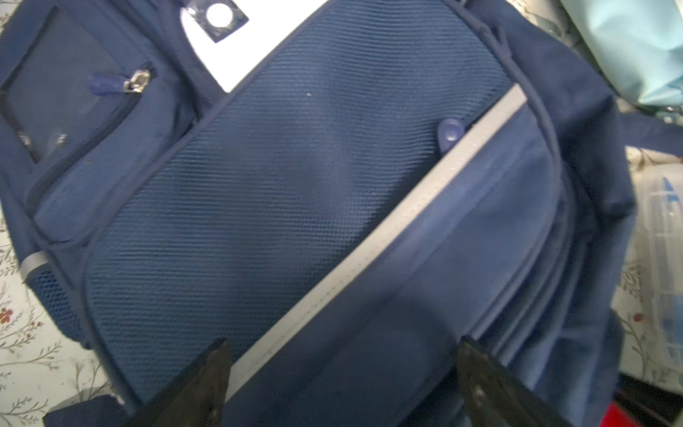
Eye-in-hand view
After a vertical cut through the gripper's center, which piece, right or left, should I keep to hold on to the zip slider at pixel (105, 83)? left
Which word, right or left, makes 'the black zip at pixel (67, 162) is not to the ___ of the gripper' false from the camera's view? left
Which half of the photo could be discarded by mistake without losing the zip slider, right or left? right
